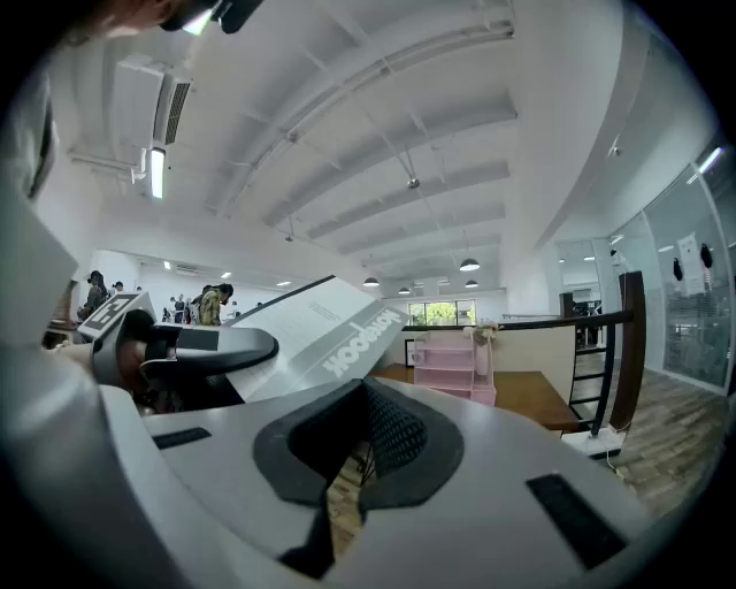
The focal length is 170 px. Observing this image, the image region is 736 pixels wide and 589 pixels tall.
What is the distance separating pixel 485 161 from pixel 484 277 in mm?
4580

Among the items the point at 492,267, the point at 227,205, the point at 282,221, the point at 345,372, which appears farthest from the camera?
the point at 492,267

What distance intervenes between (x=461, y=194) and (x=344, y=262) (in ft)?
14.01

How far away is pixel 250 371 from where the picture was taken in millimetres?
103

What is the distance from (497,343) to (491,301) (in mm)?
6020

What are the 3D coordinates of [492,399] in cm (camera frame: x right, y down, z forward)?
(45.6, 39.3, 48.3)

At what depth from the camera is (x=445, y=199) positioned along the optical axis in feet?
11.13

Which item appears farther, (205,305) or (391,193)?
(391,193)

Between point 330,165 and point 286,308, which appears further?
point 330,165

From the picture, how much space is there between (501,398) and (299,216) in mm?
4933

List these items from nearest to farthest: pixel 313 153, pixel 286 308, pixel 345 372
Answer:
1. pixel 345 372
2. pixel 286 308
3. pixel 313 153

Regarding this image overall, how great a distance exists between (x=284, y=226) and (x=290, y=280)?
1.63 meters

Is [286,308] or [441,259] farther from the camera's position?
[441,259]

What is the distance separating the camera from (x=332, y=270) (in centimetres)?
586.4

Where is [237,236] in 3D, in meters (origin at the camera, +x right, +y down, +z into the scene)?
(-3.325, -1.408, 3.739)

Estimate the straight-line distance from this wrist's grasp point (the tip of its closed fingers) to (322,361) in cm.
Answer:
3.8

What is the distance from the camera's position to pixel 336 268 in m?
5.96

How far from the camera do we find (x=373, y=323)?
0.19 m

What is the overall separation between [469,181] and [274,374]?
158.01 inches

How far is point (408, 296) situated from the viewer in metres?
6.89

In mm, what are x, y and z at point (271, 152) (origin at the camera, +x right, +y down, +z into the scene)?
(-1316, -1929, 1841)

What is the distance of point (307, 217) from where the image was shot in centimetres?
424.4

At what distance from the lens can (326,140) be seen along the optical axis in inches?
81.74

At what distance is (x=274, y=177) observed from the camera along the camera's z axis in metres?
2.66

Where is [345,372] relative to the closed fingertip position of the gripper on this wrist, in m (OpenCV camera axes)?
(-0.010, 0.011, 0.022)

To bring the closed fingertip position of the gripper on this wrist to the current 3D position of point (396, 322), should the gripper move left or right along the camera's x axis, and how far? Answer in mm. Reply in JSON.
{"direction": "right", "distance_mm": 42}

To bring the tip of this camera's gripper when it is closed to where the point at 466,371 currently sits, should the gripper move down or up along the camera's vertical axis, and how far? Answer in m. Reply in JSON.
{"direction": "down", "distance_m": 0.251}
